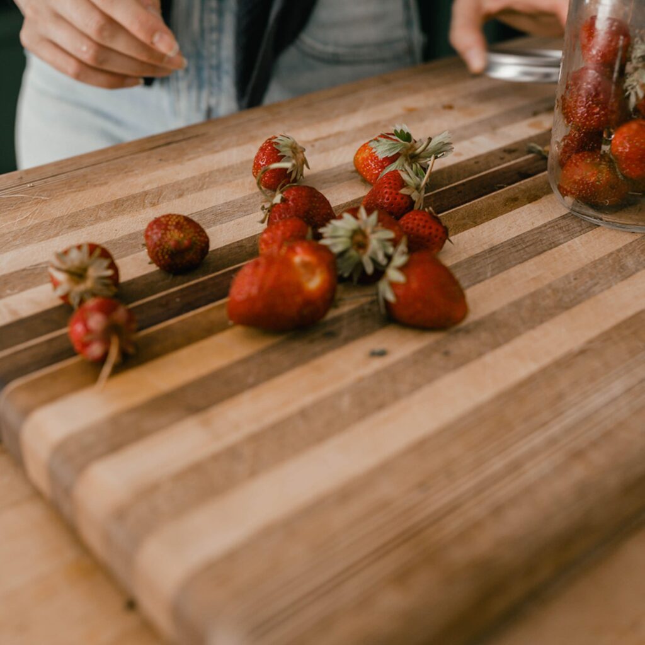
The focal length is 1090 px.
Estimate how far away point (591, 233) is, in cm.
52.9
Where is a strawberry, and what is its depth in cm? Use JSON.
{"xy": [285, 288], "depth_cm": 44.2}
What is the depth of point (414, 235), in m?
0.49
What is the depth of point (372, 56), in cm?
81.8
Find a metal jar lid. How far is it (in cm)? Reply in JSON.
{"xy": [525, 65], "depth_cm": 72.2}
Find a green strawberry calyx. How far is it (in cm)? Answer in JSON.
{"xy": [411, 149], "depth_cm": 53.5}
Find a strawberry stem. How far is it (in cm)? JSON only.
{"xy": [109, 361], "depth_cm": 42.5}
